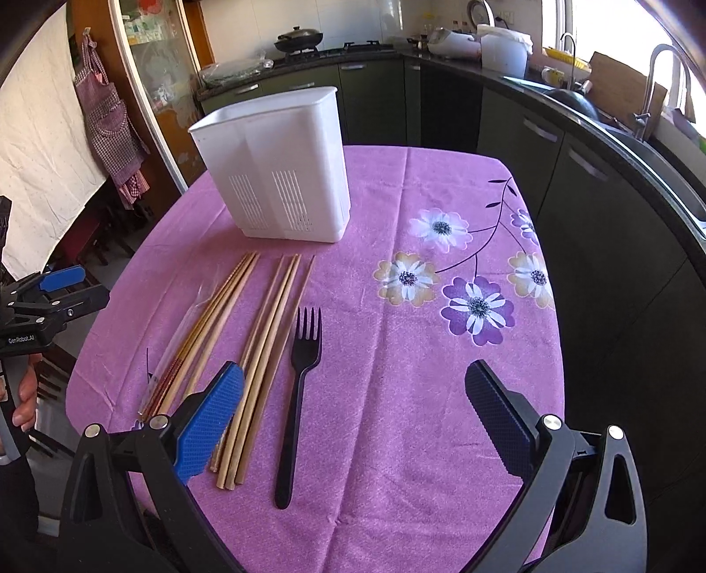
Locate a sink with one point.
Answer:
(670,169)

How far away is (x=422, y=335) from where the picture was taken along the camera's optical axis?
221mm

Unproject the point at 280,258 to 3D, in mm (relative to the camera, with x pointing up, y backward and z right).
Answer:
(35, -293, -78)

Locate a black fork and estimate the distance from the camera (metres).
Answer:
[301, 383], 0.202 metres

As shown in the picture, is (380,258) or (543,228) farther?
(543,228)

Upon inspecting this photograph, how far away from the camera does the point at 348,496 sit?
0.499 ft

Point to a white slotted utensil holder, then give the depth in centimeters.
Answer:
(279,168), 22.2 centimeters

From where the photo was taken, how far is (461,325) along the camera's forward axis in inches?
8.66

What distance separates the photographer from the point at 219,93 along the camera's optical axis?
1184 mm

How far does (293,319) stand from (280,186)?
0.415 ft

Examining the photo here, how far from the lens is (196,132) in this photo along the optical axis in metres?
0.195

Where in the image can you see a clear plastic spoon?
[167,352]

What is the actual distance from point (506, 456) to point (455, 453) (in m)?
0.115

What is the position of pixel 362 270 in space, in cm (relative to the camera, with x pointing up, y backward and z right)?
(2.0, -26.9, 1.2)

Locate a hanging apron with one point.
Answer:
[110, 120]

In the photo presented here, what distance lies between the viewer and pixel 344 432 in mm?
182

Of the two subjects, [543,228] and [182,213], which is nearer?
[182,213]

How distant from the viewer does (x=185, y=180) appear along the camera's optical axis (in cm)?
114.3

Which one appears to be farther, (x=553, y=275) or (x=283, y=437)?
(x=553, y=275)

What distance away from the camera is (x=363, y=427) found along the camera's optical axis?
0.598 ft

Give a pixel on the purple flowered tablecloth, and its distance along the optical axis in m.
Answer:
(418, 397), 0.191 m

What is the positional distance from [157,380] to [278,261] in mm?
188

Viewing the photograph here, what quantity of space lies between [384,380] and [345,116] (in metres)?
1.738
